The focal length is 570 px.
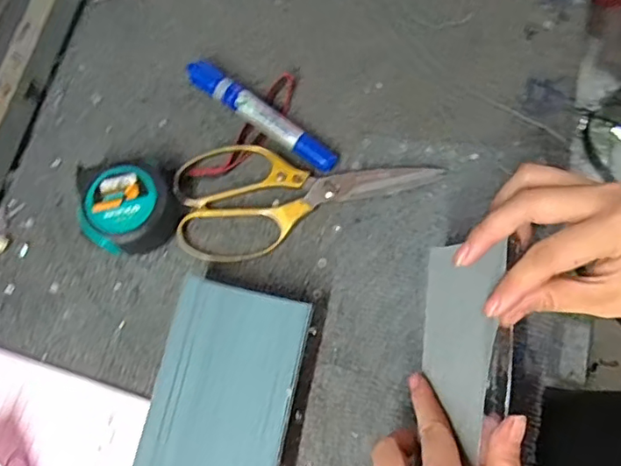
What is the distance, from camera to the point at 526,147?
0.438 metres

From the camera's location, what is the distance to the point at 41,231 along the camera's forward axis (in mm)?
429

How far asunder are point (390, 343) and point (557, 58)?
0.892 feet

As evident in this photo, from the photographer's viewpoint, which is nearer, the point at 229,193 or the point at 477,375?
the point at 477,375

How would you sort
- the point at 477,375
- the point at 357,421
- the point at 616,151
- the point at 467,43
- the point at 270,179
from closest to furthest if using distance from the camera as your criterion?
the point at 477,375 → the point at 357,421 → the point at 270,179 → the point at 467,43 → the point at 616,151

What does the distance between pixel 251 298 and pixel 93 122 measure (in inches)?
8.12

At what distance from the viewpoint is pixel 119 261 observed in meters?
0.420

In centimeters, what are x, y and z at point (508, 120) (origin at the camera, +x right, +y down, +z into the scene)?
(15.5, -8.8, 44.5)

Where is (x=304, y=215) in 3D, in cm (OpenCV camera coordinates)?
(-0.4, -1.3, 41.9)

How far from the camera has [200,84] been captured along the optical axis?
1.468 ft

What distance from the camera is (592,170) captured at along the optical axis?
154.4cm

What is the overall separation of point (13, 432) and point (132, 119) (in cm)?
24.2

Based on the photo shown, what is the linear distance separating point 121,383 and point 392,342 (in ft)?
0.624

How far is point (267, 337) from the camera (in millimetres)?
362

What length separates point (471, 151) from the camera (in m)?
0.439

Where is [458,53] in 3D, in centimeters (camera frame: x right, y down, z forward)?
(12.1, -14.7, 46.5)

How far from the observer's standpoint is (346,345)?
39.5cm

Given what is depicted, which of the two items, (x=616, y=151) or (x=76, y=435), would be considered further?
(x=616, y=151)

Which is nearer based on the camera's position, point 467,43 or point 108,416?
point 108,416

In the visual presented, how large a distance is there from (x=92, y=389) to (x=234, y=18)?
315 millimetres

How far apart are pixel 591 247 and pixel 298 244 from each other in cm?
20.0

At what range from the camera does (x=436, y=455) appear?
290mm

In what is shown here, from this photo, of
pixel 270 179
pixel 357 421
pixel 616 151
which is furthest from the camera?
pixel 616 151
